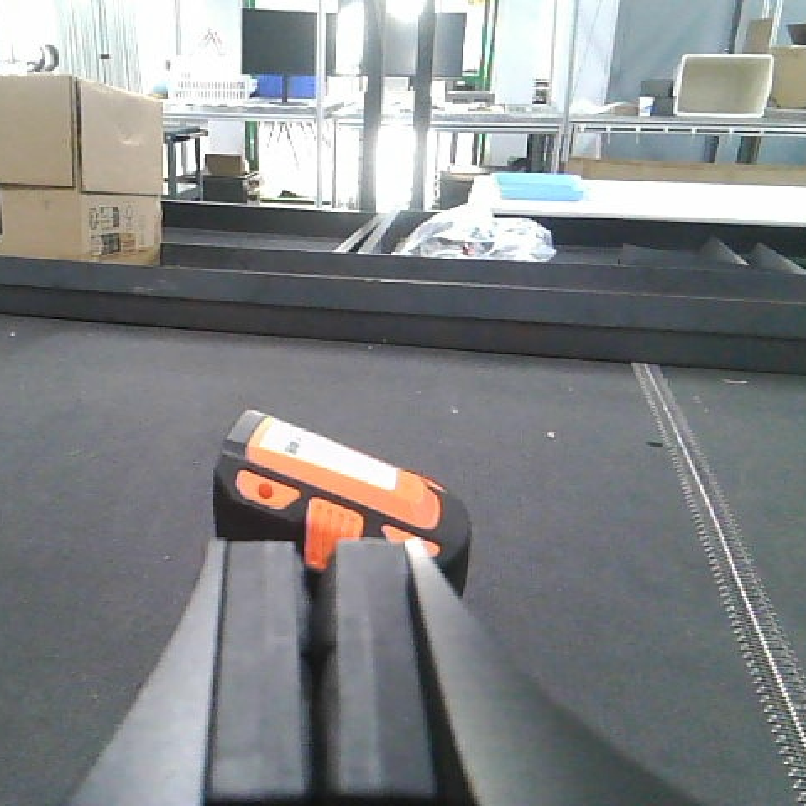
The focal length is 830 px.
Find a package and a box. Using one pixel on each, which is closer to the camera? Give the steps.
Package: at (465, 230), depth ≈ 167.0 cm
Box: at (36, 167), depth ≈ 103.9 cm
Depths: 103.9 < 167.0
Closer to the camera: box
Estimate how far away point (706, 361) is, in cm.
91.4
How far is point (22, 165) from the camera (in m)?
1.042
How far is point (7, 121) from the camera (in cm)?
102.7
